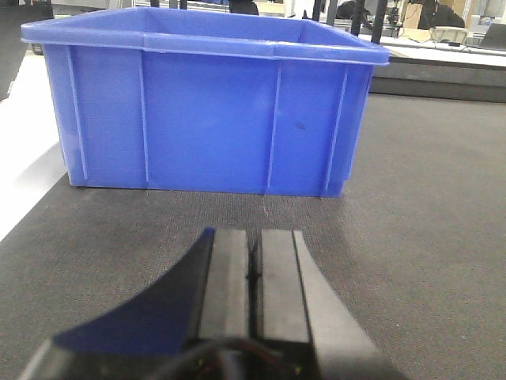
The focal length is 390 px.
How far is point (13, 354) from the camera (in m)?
0.243
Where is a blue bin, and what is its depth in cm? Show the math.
Location: (205, 112)
Endpoints: (52, 94), (364, 107)
Apparent size = sqrt((364 - 52)**2 + (107 - 94)**2) = 312 px
Physical size ~ 32.1 cm
Distance = focal length * physical size / apparent size = 390 * 32.1 / 312 = 40.1 cm
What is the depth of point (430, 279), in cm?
34.0
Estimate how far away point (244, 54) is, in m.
0.376
